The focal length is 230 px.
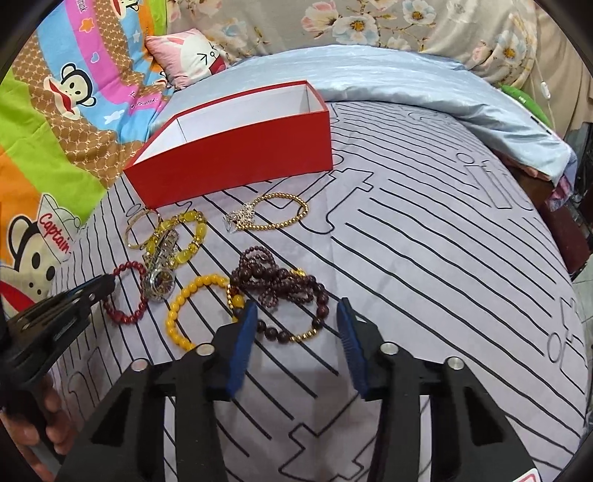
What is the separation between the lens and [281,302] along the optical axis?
0.497ft

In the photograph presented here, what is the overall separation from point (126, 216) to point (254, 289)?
23.5 centimetres

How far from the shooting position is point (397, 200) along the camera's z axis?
7.45 inches

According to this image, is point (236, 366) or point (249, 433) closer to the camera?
point (236, 366)

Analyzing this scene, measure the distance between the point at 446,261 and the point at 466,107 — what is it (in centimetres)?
41.1

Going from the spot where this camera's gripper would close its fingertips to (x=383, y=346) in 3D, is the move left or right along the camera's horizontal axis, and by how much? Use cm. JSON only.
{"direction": "right", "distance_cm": 3.0}

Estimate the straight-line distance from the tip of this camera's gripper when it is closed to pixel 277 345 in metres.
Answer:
0.027

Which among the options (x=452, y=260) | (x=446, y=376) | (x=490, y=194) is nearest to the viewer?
(x=446, y=376)

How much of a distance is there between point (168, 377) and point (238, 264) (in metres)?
0.116

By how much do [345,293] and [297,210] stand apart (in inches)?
3.46

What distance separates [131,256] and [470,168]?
15.79 inches

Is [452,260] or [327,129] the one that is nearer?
[452,260]

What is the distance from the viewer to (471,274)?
0.135 m

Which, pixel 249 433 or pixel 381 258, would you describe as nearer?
pixel 249 433

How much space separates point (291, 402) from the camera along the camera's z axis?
110 millimetres

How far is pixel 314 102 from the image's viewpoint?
9.87 inches

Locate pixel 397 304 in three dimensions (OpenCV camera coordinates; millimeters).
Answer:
(65, 35, 136)

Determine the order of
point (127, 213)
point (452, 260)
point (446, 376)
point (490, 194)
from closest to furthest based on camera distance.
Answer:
point (446, 376), point (452, 260), point (490, 194), point (127, 213)

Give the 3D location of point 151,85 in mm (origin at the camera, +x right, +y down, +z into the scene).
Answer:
(-540, -604, 550)

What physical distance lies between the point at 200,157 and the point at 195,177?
0.027 metres

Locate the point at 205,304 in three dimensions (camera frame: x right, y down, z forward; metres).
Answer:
(-0.068, 0.040, 0.158)

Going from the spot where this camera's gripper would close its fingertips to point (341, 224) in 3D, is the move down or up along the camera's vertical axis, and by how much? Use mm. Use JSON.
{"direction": "up", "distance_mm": 57}

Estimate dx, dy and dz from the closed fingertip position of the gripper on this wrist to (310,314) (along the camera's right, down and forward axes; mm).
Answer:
(7, 5, 14)

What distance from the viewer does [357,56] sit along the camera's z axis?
0.670 meters

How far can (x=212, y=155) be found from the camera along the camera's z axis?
19.6 centimetres

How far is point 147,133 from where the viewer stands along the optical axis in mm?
423

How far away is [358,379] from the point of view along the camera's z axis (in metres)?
0.069
